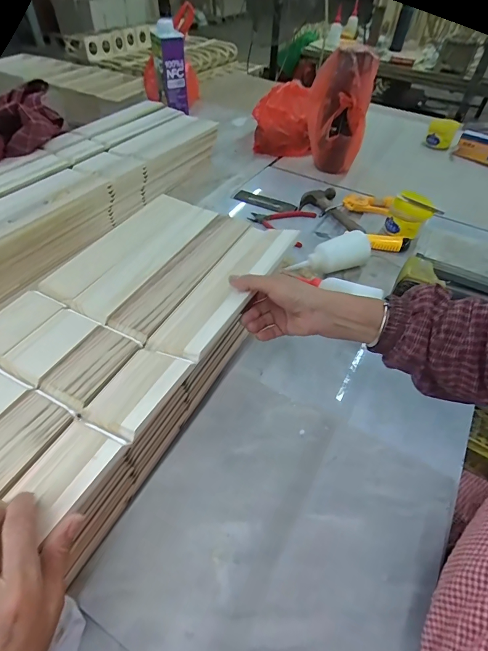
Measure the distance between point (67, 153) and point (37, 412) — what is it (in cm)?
63.4

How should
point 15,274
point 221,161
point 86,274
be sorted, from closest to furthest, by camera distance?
point 86,274 < point 15,274 < point 221,161

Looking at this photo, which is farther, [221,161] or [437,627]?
[221,161]

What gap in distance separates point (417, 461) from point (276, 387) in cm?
19.4

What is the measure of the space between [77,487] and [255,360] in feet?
0.942

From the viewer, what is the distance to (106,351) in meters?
0.394

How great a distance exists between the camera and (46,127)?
0.774 metres

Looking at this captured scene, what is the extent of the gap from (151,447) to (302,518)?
0.596 ft

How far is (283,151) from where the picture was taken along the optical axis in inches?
38.75

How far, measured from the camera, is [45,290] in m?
0.448

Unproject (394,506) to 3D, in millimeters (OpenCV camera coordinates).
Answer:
(167, 201, 396)

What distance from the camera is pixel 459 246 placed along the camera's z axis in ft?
2.445

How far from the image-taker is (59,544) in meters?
0.254

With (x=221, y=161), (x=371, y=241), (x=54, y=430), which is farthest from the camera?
(x=221, y=161)

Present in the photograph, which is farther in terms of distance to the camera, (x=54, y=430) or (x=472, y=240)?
(x=472, y=240)

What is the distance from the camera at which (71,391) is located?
0.359m

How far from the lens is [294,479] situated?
0.410 metres

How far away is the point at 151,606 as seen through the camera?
0.326m

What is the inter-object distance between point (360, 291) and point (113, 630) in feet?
1.699

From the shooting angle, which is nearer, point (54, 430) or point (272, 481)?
point (54, 430)

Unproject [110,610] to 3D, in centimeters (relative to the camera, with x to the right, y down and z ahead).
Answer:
(-12.1, 25.8, 32.4)

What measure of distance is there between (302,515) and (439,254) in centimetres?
58.7

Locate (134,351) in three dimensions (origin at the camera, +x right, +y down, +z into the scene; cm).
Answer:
(-12.3, 2.9, 39.9)
